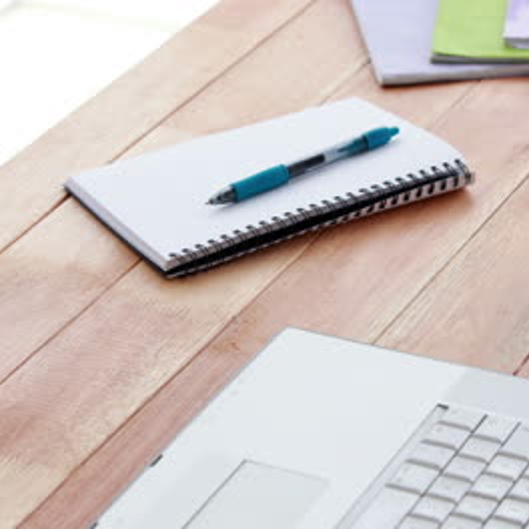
measured depth of the blue pen (centimeters) = 125.2
the spiral notebook depth estimate (centimeters) = 121.8
estimated depth of the spiral wire binding (centimeters) = 122.9
the spot at (81, 409) depth from viewpoint (centimeters) = 110.7
the spiral notebook seen at (271, 215) ↔ the blue pen seen at (301, 167) distance (centimeters) = 4.6
the spot at (471, 405) depth from viewpoint (centimeters) = 107.7
